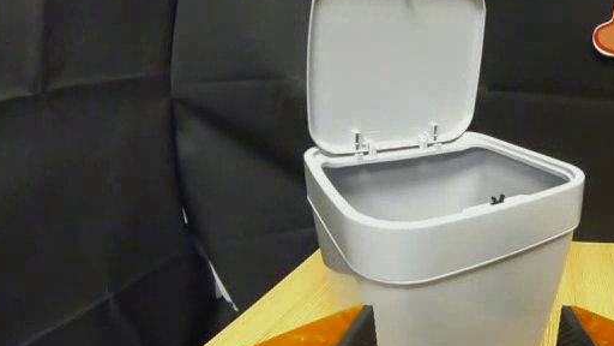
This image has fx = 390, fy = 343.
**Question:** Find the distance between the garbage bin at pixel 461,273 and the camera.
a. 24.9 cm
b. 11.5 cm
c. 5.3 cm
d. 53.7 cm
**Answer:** a

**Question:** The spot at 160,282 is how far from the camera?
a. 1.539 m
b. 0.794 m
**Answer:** b

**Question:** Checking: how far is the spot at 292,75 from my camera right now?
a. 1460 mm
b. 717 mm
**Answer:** b

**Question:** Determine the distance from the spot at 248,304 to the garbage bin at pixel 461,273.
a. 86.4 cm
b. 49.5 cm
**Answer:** a

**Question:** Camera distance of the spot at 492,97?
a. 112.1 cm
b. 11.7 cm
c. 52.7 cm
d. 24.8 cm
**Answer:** c

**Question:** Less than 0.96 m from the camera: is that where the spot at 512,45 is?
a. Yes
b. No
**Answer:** a

